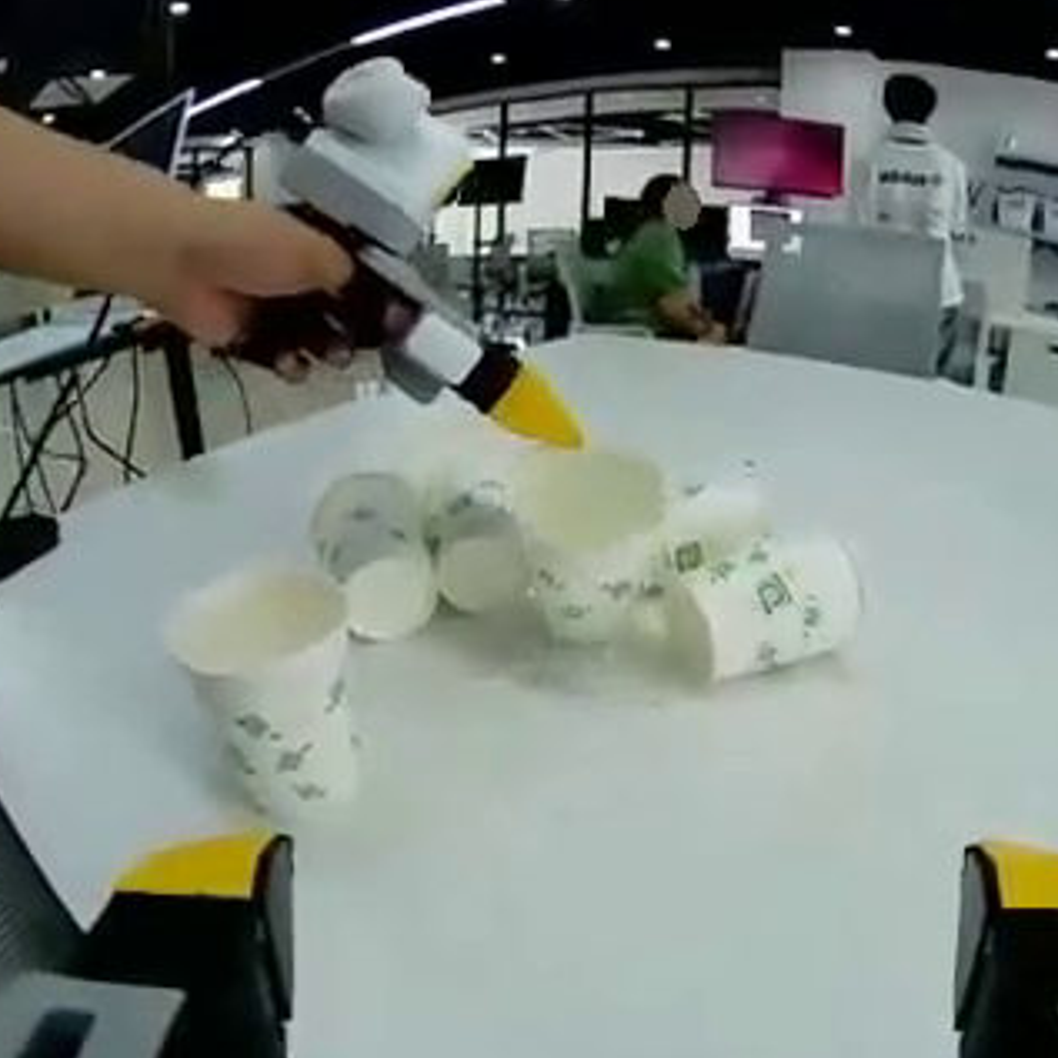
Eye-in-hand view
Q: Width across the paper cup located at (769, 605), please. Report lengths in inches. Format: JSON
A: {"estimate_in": 2.3}
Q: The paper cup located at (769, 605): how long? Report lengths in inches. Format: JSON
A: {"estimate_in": 3.8}
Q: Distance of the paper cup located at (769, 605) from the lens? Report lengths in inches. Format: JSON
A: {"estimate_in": 12.6}
